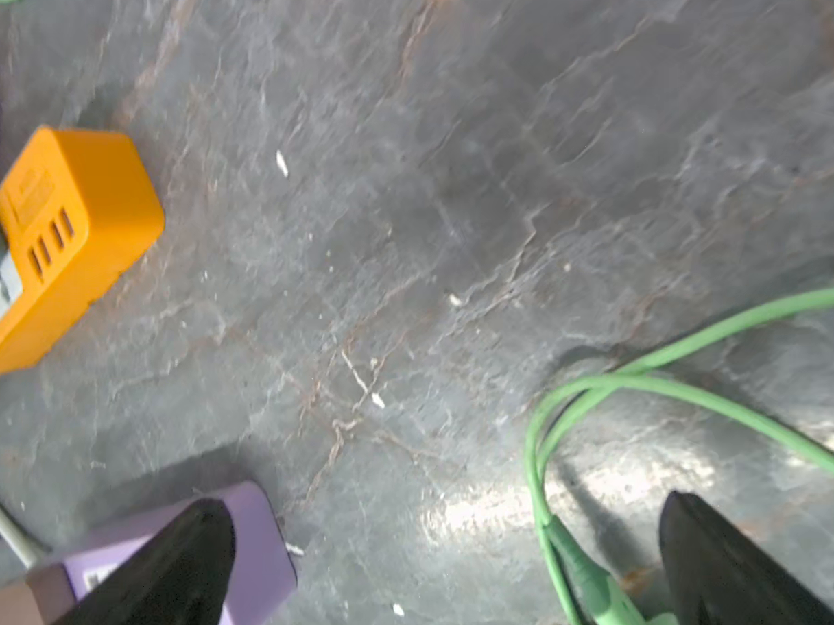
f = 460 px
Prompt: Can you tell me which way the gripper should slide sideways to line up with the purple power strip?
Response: Left.

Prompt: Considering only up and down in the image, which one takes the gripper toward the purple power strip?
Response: Down.

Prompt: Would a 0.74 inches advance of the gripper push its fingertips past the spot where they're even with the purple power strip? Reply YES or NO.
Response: NO.

